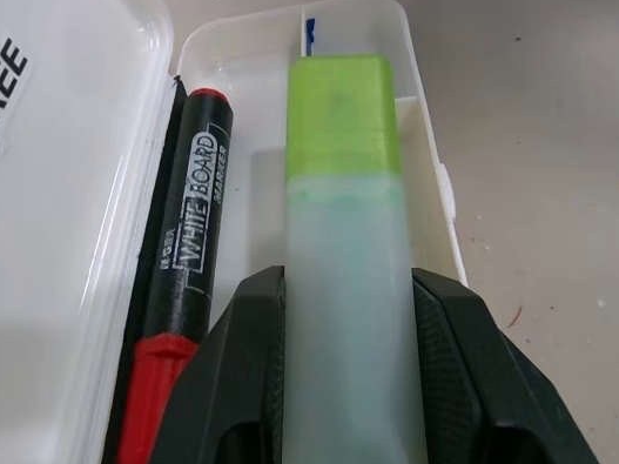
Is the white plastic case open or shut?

The white plastic case is open.

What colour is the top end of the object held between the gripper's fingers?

The top end of the held object is bright green.

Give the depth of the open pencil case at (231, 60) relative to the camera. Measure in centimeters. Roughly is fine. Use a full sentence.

In camera coordinates, the open pencil case at (231, 60) has a depth of 19 cm.

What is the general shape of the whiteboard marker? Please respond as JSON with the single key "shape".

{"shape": "cylindrical"}

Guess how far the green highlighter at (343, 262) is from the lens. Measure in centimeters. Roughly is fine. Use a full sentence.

From the viewpoint of this photo, the green highlighter at (343, 262) is 9 cm away.

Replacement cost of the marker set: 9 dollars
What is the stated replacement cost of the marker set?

The stated replacement cost of the marker set is 9 dollars.

